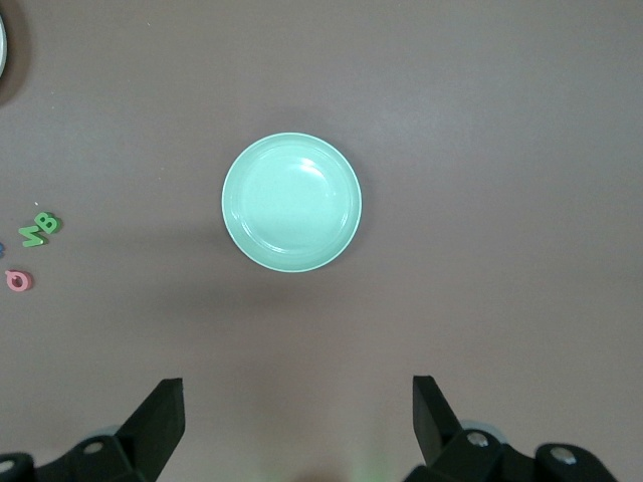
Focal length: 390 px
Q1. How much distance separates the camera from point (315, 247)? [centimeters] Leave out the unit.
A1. 57.7

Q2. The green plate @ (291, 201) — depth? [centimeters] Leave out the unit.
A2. 57.0

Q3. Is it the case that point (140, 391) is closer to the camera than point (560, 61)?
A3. Nope.

